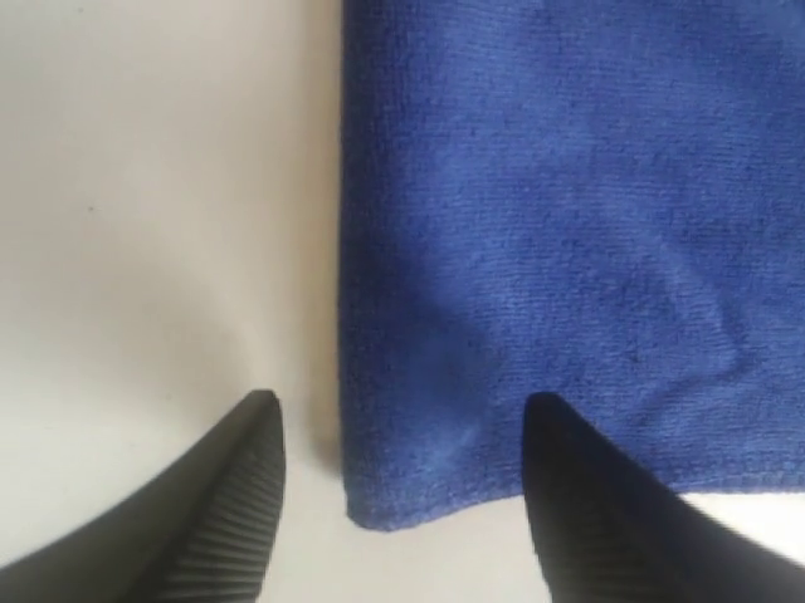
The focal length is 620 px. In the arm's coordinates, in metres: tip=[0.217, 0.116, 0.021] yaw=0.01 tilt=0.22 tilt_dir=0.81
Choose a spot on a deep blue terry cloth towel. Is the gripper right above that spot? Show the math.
Deep blue terry cloth towel: at (574, 216)
Going straight down, the gripper lands at: (392, 425)
Error right in the image ≈ 0.039 m
Error up in the image ≈ 0.043 m
Image right, in the arm's axes = (cos(yaw), sin(yaw)) = (cos(0.01), sin(0.01)) = (1.000, 0.010)
Image up, in the arm's axes = (-sin(yaw), cos(yaw)) = (-0.010, 1.000)
Move = error right * image right + error up * image up = 0.039 * (1.000, 0.010) + 0.043 * (-0.010, 1.000) = (0.039, 0.043) m
New position = tip + move = (0.217, 0.116) + (0.039, 0.043) = (0.256, 0.159) m
Length of the move = sqrt(0.039^2 + 0.043^2) = 0.058 m
Lined up (within 0.02 m)? 0.058 >= 0.02, so no
